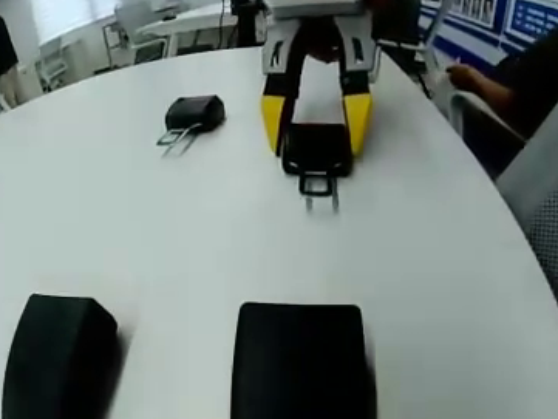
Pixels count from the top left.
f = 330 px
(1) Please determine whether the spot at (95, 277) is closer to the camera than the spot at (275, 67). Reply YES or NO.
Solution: YES
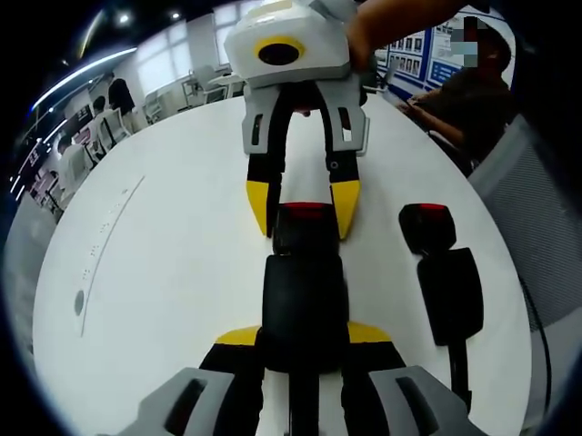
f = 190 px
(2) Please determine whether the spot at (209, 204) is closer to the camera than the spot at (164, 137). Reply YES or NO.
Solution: YES
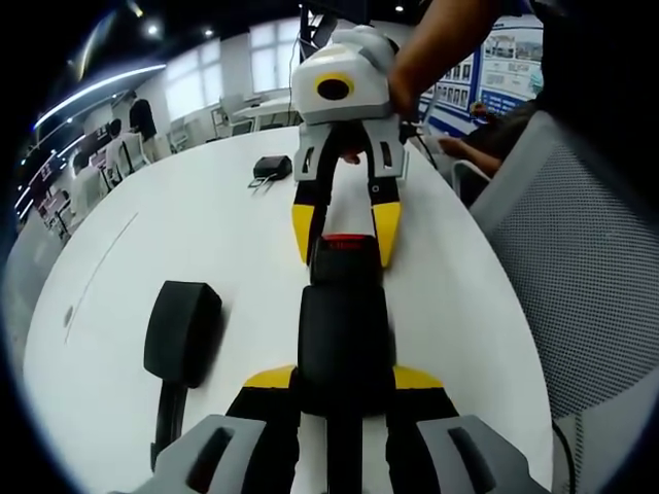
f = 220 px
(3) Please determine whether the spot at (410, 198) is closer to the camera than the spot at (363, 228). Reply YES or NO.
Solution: NO
